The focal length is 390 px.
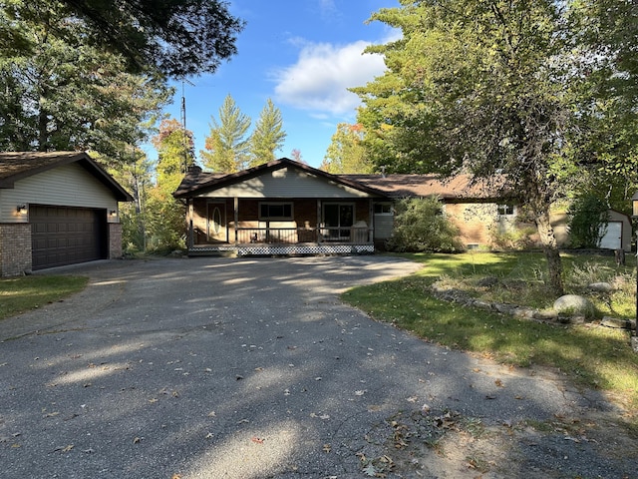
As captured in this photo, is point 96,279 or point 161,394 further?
point 96,279

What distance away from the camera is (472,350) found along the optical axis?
16.9 feet

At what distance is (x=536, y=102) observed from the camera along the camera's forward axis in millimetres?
6641

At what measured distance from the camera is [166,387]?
3934mm

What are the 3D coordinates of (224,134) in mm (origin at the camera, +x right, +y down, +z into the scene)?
(-11540, -12883, 47312)

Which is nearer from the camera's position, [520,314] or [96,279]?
[520,314]

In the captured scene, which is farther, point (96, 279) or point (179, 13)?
point (96, 279)

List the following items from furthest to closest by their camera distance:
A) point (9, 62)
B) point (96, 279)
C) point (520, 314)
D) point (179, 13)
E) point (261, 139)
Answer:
point (261, 139), point (9, 62), point (96, 279), point (179, 13), point (520, 314)

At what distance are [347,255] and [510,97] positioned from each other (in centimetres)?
1241

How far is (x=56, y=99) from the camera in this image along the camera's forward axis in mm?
20281

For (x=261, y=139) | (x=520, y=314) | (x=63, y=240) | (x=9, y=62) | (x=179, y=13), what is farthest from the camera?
(x=261, y=139)

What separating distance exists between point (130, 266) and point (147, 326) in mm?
9242

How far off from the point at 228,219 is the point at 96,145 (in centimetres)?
1003

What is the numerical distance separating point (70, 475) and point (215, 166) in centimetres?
4466

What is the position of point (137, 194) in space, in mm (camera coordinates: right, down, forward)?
(-18179, -4532, 38594)

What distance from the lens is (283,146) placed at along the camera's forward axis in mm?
48062

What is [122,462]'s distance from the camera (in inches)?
106

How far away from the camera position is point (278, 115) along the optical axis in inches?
1863

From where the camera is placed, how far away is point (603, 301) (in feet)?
22.9

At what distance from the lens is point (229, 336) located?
18.7 feet

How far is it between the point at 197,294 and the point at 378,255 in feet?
36.0

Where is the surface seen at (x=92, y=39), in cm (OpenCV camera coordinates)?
(-538, -474, 916)

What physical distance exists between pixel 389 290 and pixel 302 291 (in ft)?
6.80
